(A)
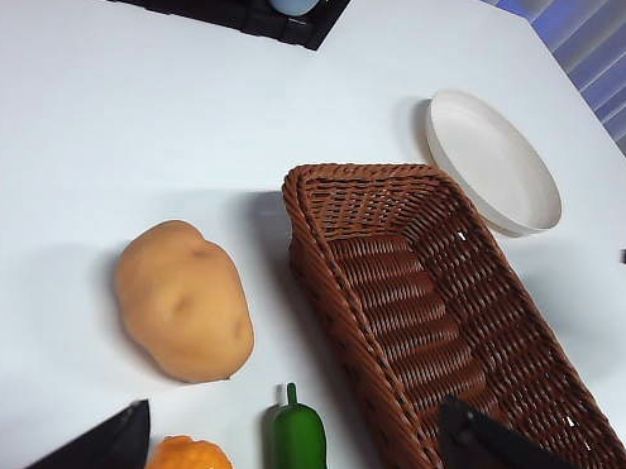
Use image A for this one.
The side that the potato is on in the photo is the left.
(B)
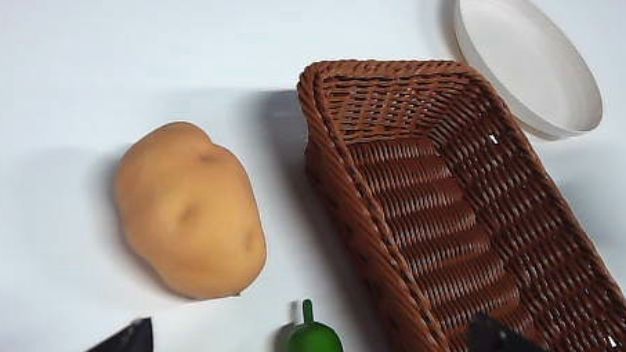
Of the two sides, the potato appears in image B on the left.
